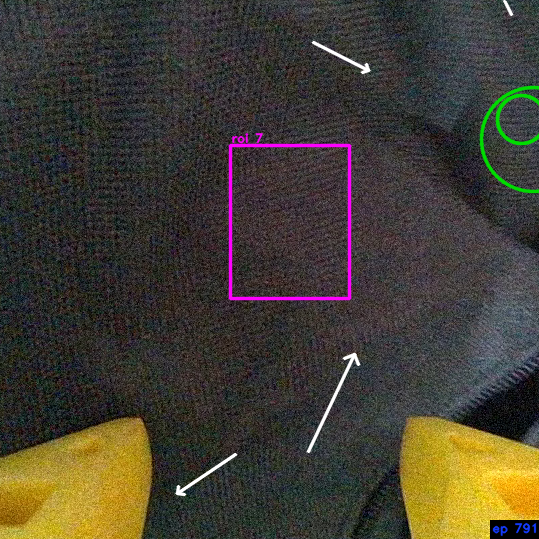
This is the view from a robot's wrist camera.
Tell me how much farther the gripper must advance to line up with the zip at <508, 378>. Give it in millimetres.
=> 27
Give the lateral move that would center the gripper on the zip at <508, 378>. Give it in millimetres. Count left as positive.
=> -54
